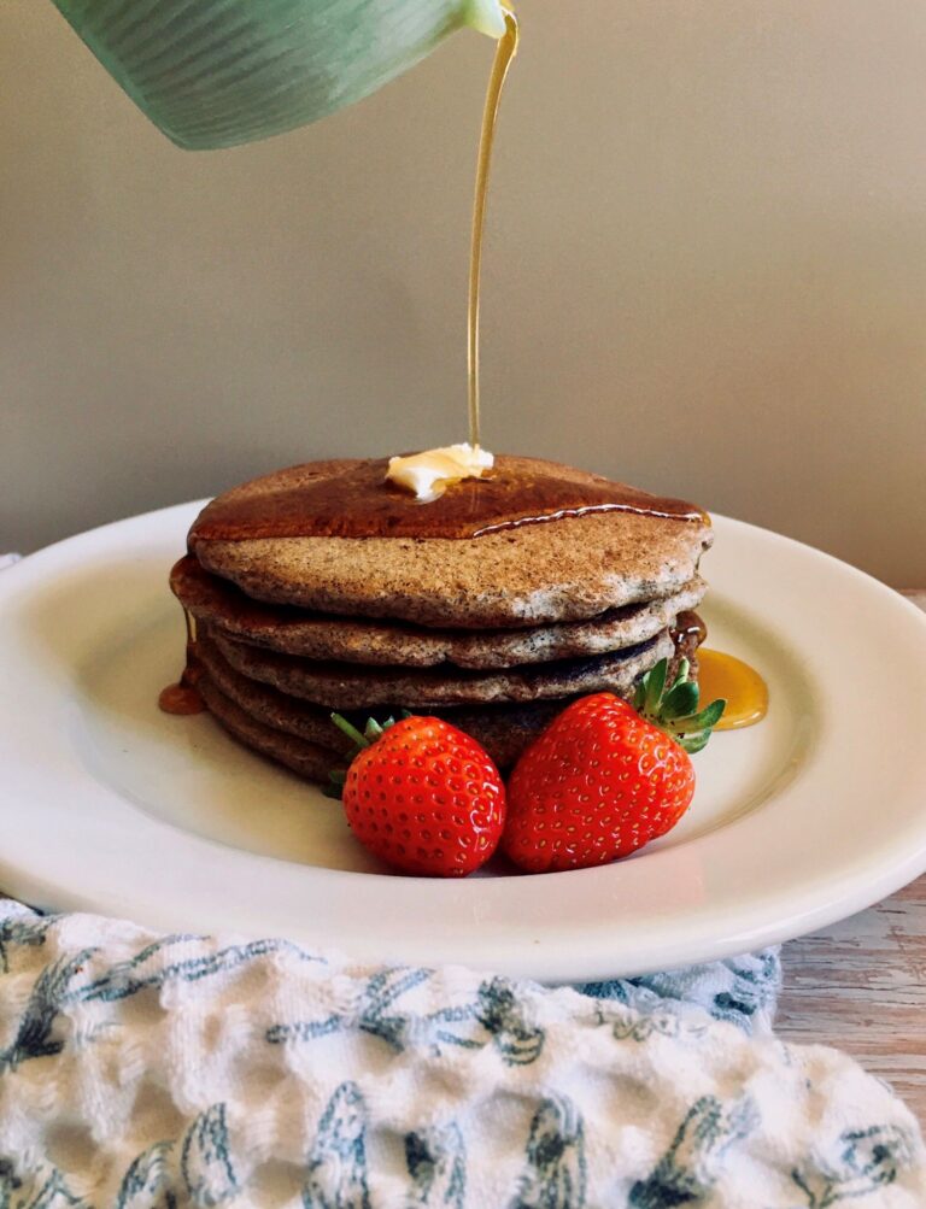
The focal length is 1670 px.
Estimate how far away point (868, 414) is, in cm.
50.6
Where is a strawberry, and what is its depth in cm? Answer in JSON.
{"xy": [605, 775], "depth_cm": 32.9}
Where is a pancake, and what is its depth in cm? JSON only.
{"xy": [414, 640], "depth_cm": 34.8}
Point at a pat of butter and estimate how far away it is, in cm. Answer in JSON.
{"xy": [438, 469], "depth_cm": 39.5}
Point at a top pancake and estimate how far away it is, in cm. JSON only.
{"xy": [458, 565], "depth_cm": 35.4}
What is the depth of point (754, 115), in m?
0.463
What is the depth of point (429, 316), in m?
0.491
